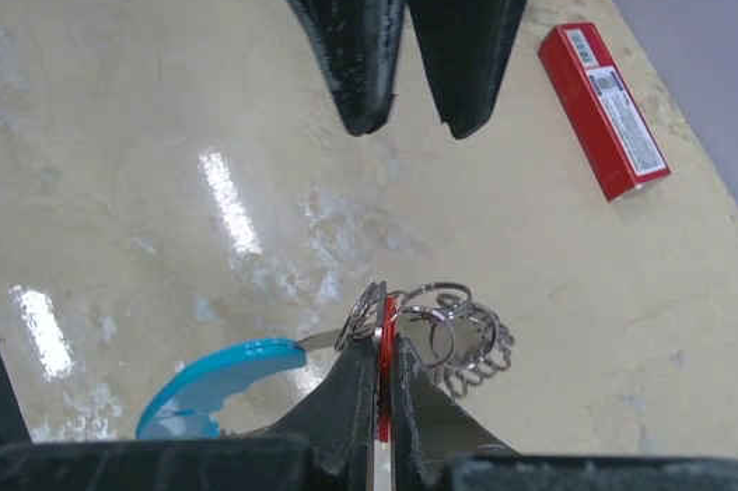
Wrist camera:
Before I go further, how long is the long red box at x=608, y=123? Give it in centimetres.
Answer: Approx. 19 centimetres.
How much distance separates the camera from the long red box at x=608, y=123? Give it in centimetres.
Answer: Approx. 54 centimetres.
